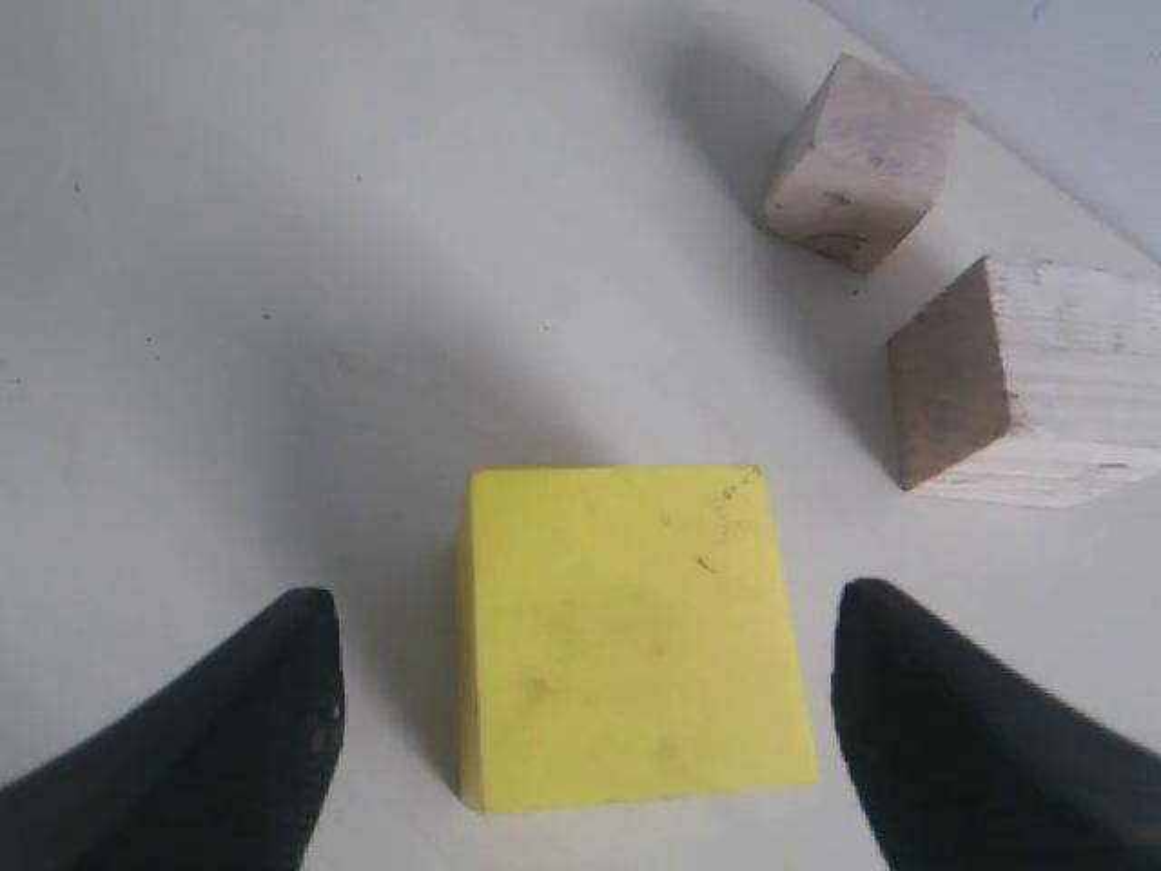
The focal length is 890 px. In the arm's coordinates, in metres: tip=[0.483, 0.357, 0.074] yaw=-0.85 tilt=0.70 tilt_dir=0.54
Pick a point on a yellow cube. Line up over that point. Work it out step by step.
Yellow cube: at (630, 672)
Where the gripper would land: (548, 664)
Offset right in the picture ≈ 0.015 m
Offset up in the picture ≈ -0.001 m
Picture right, in the arm's axes = (cos(yaw), sin(yaw)) = (cos(-0.85), sin(-0.85)) = (0.660, -0.751)
Picture up, in the arm's axes = (-sin(yaw), cos(yaw)) = (0.751, 0.660)
Move = offset right * picture right + offset up * picture up = 0.015 * (0.660, -0.751) + (-0.001) * (0.751, 0.660) = (0.009, -0.012) m
New position = tip + move = (0.483, 0.357) + (0.009, -0.012) = (0.492, 0.345) m
Distance to move = sqrt(0.009^2 + (-0.012)^2) = 0.015 m
Already lined up (within 0.02 m)? 0.015 < 0.02, so yes
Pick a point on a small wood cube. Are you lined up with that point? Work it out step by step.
Small wood cube: at (860, 171)
Where the gripper would land: (548, 664)
Offset right in the picture ≈ 0.089 m
Offset up in the picture ≈ 0.133 m
Picture right, in the arm's axes = (cos(yaw), sin(yaw)) = (cos(-0.85), sin(-0.85)) = (0.660, -0.751)
Picture up, in the arm's axes = (-sin(yaw), cos(yaw)) = (0.751, 0.660)
Move = offset right * picture right + offset up * picture up = 0.089 * (0.660, -0.751) + 0.133 * (0.751, 0.660) = (0.159, 0.021) m
New position = tip + move = (0.483, 0.357) + (0.159, 0.021) = (0.642, 0.378) m
Distance to move = sqrt(0.159^2 + 0.021^2) = 0.160 m
Lined up (within 0.02 m)? 0.160 >= 0.02, so no
